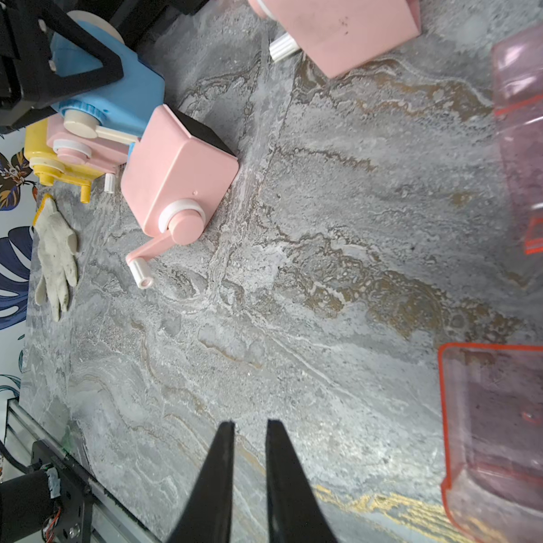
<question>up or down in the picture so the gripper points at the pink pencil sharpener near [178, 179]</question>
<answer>up</answer>
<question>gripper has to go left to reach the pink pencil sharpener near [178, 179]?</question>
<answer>yes</answer>
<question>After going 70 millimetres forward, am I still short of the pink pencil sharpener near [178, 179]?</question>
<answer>yes</answer>
